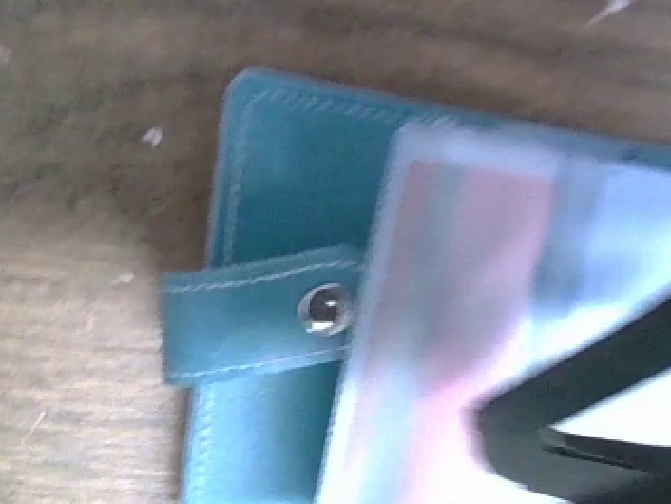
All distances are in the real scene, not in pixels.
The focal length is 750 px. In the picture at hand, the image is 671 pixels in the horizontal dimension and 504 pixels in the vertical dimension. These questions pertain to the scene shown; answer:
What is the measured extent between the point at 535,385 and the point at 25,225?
0.342 feet

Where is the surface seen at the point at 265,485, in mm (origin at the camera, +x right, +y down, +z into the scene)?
(-15, 51, 160)

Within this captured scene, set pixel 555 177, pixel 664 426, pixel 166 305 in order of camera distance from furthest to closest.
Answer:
pixel 664 426 → pixel 555 177 → pixel 166 305

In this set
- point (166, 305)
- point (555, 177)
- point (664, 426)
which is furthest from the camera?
point (664, 426)

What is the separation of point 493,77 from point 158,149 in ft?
0.249

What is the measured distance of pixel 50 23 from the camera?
149 millimetres

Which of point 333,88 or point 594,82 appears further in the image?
point 594,82

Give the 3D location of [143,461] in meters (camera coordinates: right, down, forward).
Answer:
(-0.044, 0.048, 0.169)

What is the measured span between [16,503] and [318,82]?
0.366 ft

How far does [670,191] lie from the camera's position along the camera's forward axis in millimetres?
175

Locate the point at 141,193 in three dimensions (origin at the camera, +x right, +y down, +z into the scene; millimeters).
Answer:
(-40, -12, 158)

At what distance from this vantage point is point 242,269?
5.47 inches

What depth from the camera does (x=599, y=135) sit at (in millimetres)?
182

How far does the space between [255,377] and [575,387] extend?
0.212ft

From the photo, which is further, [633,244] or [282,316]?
[633,244]

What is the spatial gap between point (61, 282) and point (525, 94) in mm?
111

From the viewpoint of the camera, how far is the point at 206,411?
154mm

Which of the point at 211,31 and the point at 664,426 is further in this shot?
the point at 664,426

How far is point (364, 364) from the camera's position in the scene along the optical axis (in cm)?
13.8

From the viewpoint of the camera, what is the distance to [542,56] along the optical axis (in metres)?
0.174

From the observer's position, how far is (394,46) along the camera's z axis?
166 mm

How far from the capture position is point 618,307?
0.177 meters

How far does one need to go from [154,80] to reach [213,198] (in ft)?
0.090
